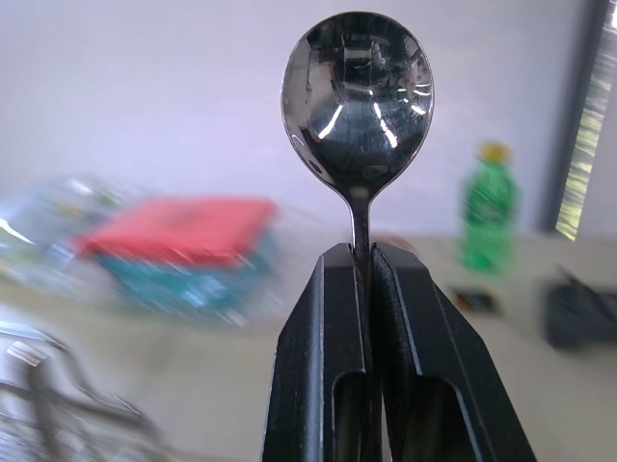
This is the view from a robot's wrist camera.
**Question:** Of point (578, 218) and the metal spoon located at (358, 90), which has the smaller depth?
**Answer:** metal spoon located at (358, 90)

**Question:** Of point (198, 277) and point (405, 346), which has the smaller depth?
**Answer:** point (405, 346)

**Question:** Of point (303, 101) and point (551, 327), which has the smaller depth?
**Answer:** point (303, 101)

**Question:** How far into the scene is point (296, 141), counting from the camera? Report lengths in millimetres. Number only.
**Answer:** 110

**Question:** camera to point (294, 106) distance pls
Report lengths in millimetres. Number only.
**Answer:** 109

**Question:** Find the distance between the metal spoon located at (358, 90) and point (303, 101). Report lengths in millimetres. Number only.
**Answer:** 16

